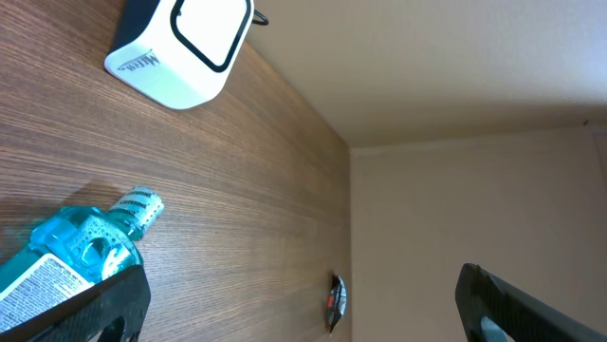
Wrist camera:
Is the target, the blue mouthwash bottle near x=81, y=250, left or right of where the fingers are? The side of the gripper that the blue mouthwash bottle near x=81, y=250 is on is the left.
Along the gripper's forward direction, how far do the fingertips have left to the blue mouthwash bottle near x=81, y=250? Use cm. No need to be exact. Along the tool axis, the blue mouthwash bottle near x=81, y=250 sits beyond the tool tip by 8 centimeters.
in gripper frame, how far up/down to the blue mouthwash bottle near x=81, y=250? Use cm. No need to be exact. The up/down offset of the blue mouthwash bottle near x=81, y=250 from the tool axis, in the tool frame, is 6 centimeters down.
